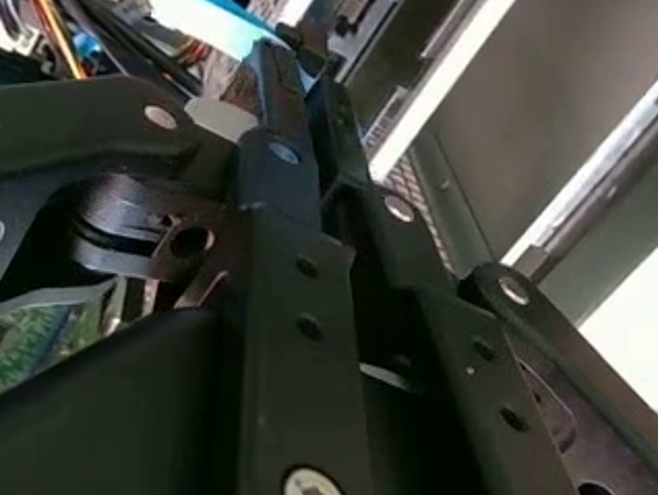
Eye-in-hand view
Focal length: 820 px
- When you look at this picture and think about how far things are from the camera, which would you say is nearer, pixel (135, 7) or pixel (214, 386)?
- Looks like pixel (214, 386).
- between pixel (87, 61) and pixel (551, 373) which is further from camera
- It would be pixel (87, 61).
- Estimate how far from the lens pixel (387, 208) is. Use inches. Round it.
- It's roughly 5 inches from the lens.
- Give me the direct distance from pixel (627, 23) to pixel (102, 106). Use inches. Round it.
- That's roughly 7 inches.
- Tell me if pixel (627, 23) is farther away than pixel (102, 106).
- Yes
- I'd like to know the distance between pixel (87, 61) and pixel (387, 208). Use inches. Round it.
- It comes to 8 inches.
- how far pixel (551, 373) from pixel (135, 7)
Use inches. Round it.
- approx 9 inches
